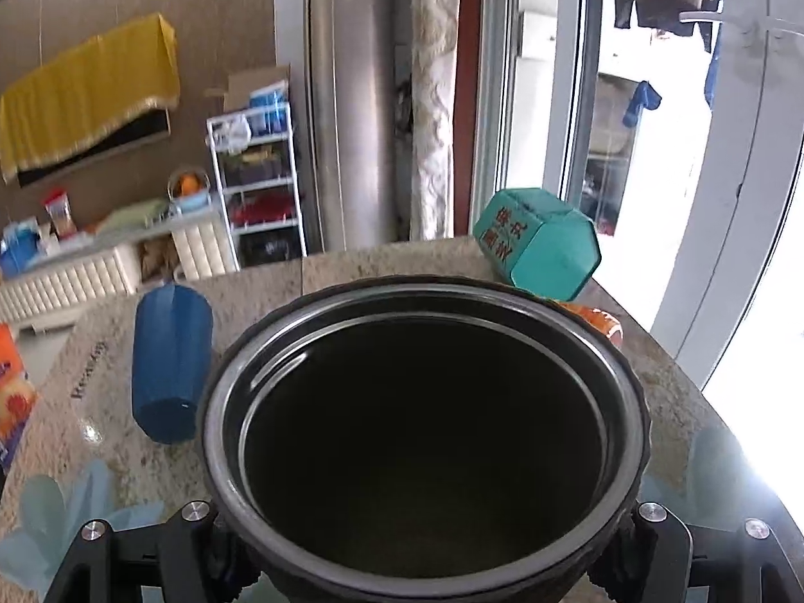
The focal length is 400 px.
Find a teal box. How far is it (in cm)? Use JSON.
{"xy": [539, 242], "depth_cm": 32.5}
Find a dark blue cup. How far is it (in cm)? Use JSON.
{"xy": [172, 317], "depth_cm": 25.4}
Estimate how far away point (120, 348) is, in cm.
31.7
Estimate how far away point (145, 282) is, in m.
1.547
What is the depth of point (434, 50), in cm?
107.0
